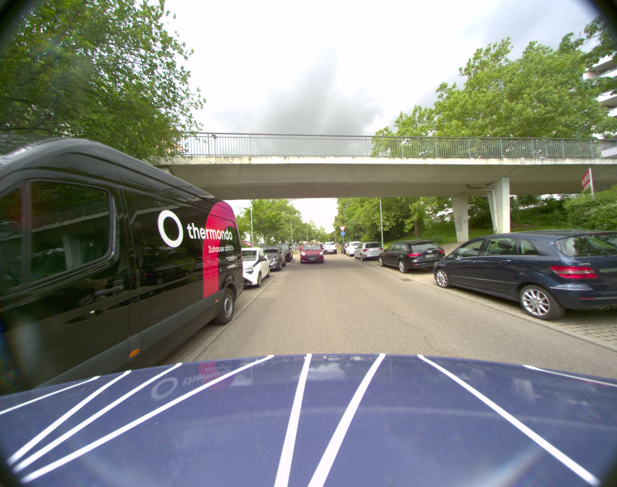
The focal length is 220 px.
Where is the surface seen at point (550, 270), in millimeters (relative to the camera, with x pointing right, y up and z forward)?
(4143, -431, 3722)

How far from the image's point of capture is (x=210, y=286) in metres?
3.59

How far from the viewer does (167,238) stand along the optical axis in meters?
2.64

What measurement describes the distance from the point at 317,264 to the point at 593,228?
13073mm

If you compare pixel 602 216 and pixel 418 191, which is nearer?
pixel 602 216

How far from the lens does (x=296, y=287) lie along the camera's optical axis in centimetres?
837

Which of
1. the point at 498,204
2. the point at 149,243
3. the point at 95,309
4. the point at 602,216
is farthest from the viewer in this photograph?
the point at 498,204

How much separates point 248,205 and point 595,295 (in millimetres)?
36208

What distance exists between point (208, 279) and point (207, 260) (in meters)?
0.31

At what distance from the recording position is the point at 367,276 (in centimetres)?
1029

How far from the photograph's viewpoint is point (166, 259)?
8.50 feet

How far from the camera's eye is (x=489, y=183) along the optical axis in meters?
13.5

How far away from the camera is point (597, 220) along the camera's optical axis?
7.71m

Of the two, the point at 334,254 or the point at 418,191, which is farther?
the point at 334,254

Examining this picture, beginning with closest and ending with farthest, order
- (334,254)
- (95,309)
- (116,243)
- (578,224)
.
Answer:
(95,309) → (116,243) → (578,224) → (334,254)

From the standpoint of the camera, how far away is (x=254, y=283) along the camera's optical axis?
7.38m

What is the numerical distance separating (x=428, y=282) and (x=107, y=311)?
8809 mm

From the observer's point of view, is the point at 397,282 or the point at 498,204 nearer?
the point at 397,282

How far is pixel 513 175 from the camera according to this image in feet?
42.1

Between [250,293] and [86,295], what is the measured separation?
6150 millimetres

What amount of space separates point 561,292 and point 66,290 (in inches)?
247

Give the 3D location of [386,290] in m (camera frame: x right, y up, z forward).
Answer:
(2.59, -1.50, 7.35)

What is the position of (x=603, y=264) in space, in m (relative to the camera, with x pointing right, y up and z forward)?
(4.70, -0.30, 3.47)
